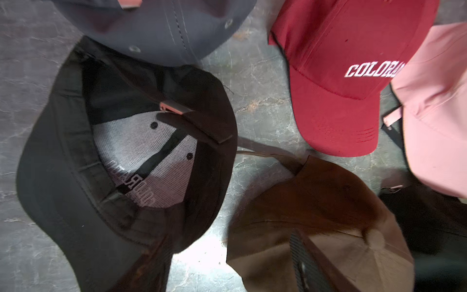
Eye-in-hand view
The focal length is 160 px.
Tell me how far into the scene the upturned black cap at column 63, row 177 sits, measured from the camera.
About 15.9 cm

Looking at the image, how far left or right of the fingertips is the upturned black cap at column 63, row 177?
Left: 16.4 cm

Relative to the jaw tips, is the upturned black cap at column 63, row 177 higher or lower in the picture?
Higher

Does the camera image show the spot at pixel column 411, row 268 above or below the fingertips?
Below

